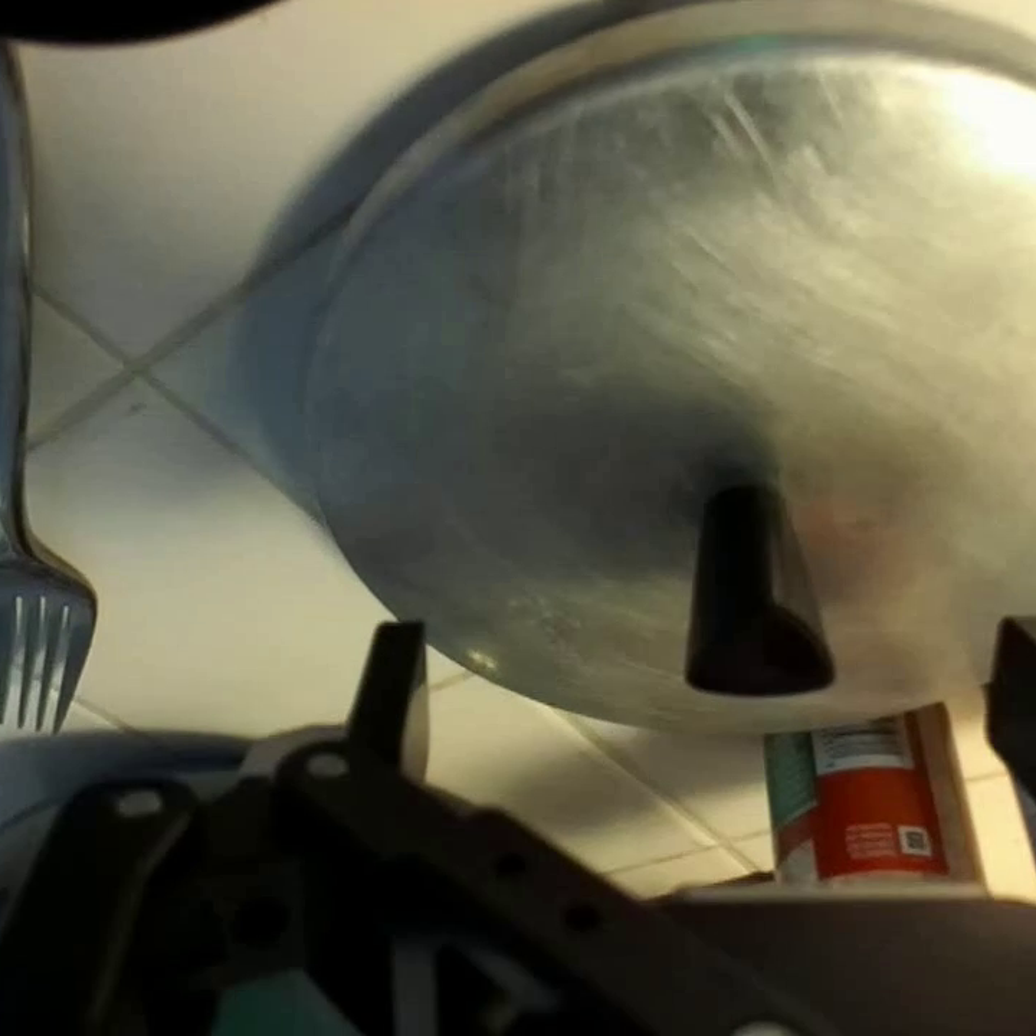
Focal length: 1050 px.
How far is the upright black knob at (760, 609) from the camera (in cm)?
16.8
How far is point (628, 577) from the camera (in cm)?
19.4
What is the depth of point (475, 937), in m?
0.09
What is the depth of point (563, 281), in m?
0.15
